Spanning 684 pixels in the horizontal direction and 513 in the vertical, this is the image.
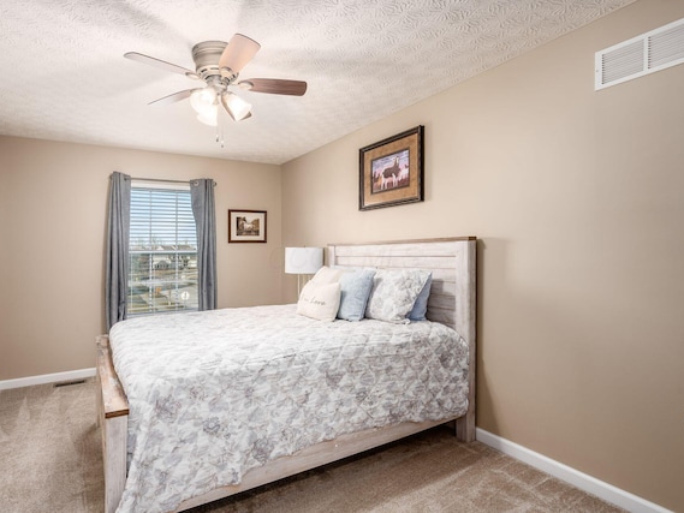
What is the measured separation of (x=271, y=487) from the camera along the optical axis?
91.5 inches

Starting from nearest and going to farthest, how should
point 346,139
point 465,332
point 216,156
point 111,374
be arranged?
point 111,374 < point 465,332 < point 346,139 < point 216,156

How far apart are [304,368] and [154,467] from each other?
0.80 meters

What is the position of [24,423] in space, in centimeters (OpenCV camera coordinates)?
(-245, 129, 323)

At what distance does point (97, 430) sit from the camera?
3.07 metres

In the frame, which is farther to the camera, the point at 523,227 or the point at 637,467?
the point at 523,227

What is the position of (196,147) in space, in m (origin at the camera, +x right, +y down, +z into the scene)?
(-1.62, -1.22, 4.65)

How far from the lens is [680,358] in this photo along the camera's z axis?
1.90 m

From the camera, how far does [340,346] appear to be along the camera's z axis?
236 centimetres

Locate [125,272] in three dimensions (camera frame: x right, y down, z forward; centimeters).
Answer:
(-238, 17, 460)

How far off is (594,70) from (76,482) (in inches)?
144

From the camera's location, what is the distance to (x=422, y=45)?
2.44 m

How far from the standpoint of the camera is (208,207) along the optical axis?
5053mm

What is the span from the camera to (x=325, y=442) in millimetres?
2248

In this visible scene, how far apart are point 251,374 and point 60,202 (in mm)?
3598

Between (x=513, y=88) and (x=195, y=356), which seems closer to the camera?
(x=195, y=356)

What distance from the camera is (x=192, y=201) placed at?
5.01 meters

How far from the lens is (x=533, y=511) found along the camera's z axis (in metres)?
2.09

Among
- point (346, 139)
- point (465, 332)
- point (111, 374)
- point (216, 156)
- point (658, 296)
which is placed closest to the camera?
point (658, 296)

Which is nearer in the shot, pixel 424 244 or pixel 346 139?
pixel 424 244

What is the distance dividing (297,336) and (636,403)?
1.77m

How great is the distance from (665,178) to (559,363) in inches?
43.5

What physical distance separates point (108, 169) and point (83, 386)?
7.47 ft
